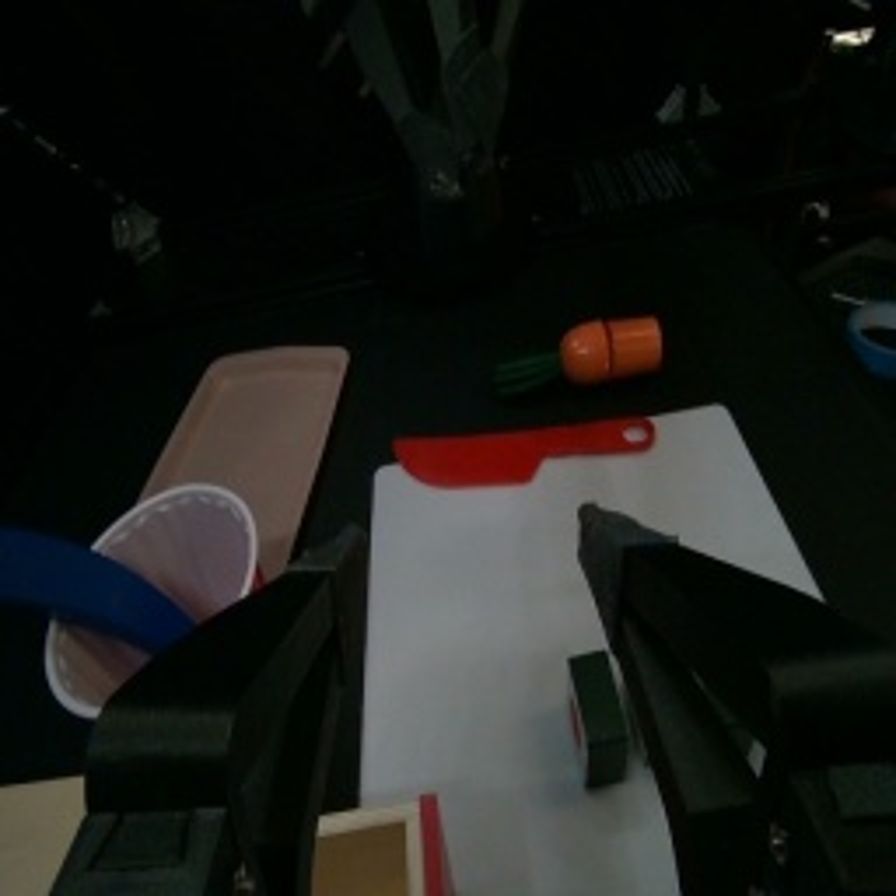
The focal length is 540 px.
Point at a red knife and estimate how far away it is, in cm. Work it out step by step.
Pixel: (519, 449)
Opposite edges: (405, 467), (653, 443)
Size in the image = sqrt((653 - 405)**2 + (467 - 443)**2) = 249 px
True size ~ 17.3 cm
Depth = focal length * true size / size in the image = 540 * 17.3 / 249 = 37.5 cm
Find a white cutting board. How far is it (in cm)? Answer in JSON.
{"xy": [491, 526], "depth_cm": 35.4}
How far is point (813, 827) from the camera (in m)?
0.07
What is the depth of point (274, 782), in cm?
10.6
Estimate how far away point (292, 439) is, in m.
0.43
